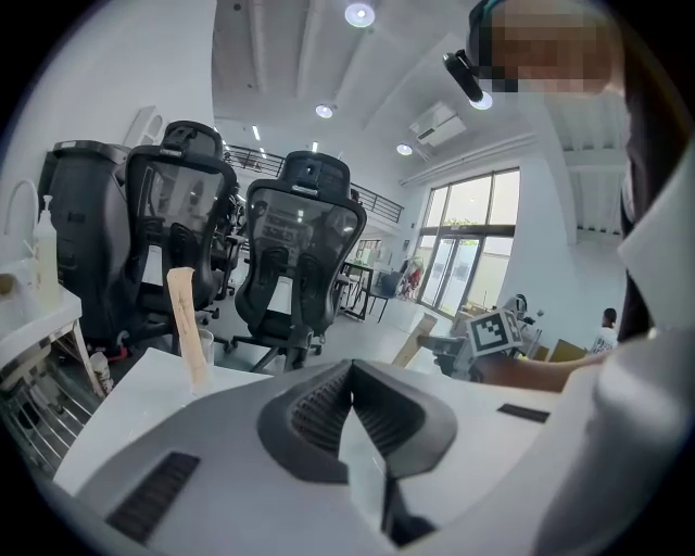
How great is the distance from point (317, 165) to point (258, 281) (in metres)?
0.566

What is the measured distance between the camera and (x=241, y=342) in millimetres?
1025

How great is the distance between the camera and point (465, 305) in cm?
339.6

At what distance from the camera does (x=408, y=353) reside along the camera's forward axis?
349 millimetres

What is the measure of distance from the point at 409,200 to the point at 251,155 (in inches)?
241.89

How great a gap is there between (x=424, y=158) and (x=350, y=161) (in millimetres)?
2615

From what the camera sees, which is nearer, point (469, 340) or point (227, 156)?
point (469, 340)

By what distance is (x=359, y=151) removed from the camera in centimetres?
504.5

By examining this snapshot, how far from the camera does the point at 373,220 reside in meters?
6.211

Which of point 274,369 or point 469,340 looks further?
point 274,369

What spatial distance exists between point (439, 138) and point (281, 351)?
20.430 feet

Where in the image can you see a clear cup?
(206,345)

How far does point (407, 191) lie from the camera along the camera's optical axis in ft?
19.672

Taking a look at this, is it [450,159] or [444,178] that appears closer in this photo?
[450,159]

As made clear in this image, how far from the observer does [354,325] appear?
209.0 cm

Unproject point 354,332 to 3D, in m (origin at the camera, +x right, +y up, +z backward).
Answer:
(0.078, -0.618, -1.857)

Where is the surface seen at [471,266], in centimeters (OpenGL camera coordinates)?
(317.8, 34.2, -362.2)

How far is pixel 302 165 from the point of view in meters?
0.537
